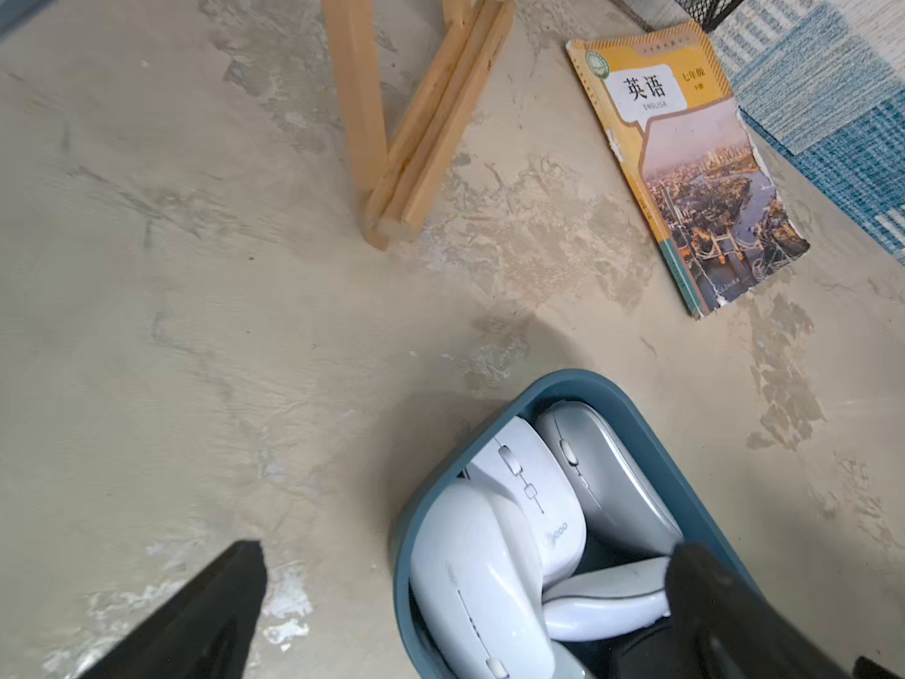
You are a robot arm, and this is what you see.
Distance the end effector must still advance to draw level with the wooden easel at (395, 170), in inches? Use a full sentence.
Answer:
Along the gripper's pointing direction, the wooden easel at (395, 170) lies ahead of the fingertips by 7.4 inches.
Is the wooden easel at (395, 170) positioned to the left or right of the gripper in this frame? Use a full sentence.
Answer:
The side of the gripper that the wooden easel at (395, 170) is on is the left.
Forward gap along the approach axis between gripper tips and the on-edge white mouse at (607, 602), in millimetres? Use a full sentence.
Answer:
Ignoring sideways offset, the on-edge white mouse at (607, 602) is ahead of the fingertips along the gripper's pointing direction by 69 millimetres.
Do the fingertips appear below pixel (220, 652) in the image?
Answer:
No.
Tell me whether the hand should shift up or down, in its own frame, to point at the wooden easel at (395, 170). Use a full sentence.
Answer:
For pointing at the wooden easel at (395, 170), the required vertical shift in the gripper frame is up.
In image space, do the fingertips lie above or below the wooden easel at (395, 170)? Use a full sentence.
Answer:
In the image, the fingertips are below the wooden easel at (395, 170).
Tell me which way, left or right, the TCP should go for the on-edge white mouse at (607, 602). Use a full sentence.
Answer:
Horizontally, the on-edge white mouse at (607, 602) is offset from the gripper to the right.
